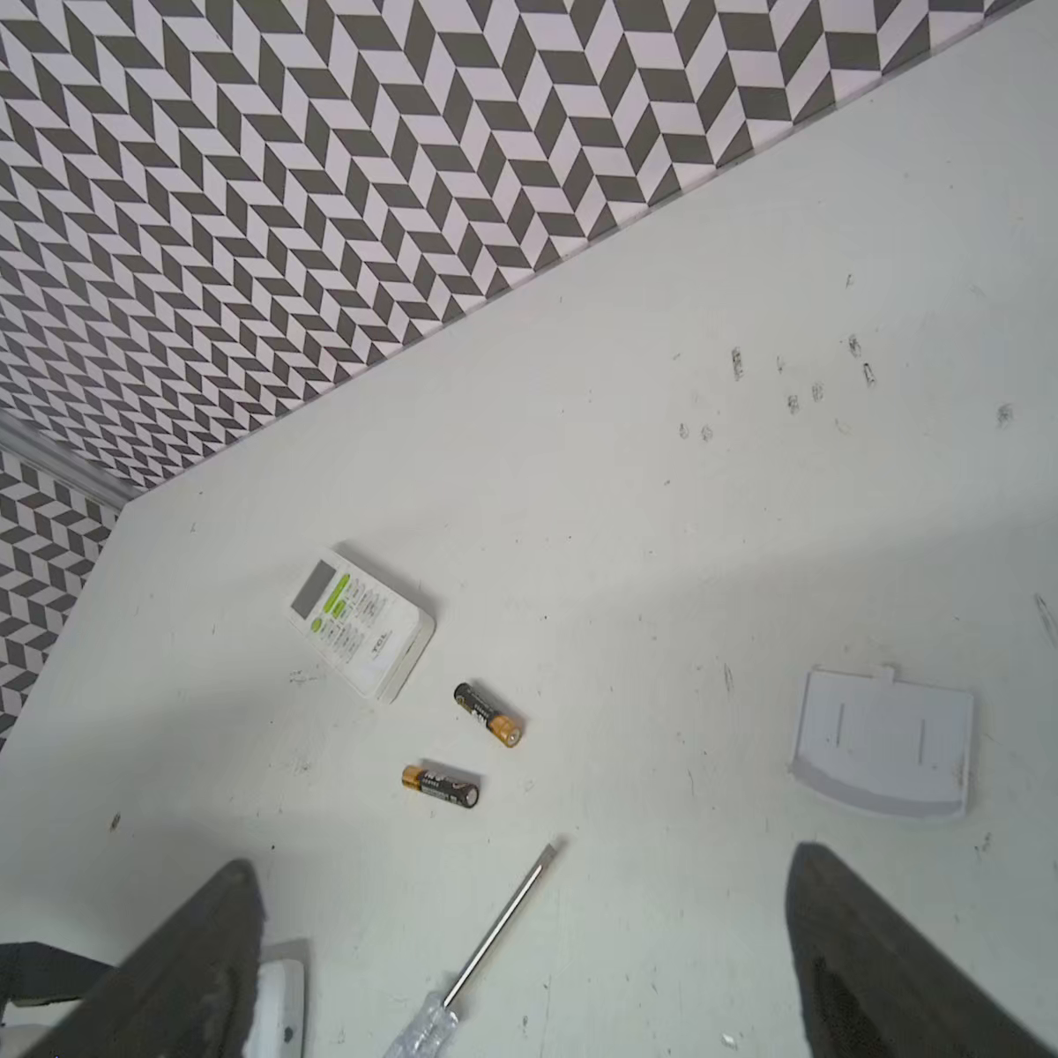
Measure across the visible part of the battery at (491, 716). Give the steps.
Physical span ≈ 4.1 cm
Edge pixels: (456, 687), (518, 740)
Span in the image = √((518 - 456)² + (740 - 687)²) = 82 px
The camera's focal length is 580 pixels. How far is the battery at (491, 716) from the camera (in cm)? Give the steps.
Depth = focal length × physical span / span in the image = 580 × 4.1 / 82 = 29.0 cm
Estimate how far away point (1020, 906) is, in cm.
15.7
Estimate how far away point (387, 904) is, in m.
0.272
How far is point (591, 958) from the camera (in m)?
0.213
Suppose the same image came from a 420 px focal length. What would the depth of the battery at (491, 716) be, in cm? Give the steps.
Depth = focal length × physical span / span in the image = 420 × 4.1 / 82 = 21.0 cm
